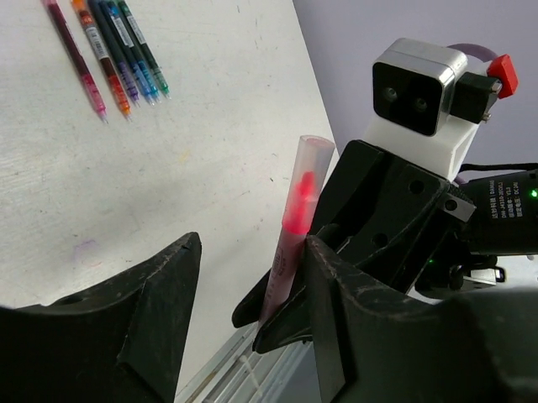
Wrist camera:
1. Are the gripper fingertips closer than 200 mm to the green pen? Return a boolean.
False
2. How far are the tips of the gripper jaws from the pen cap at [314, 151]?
53 mm
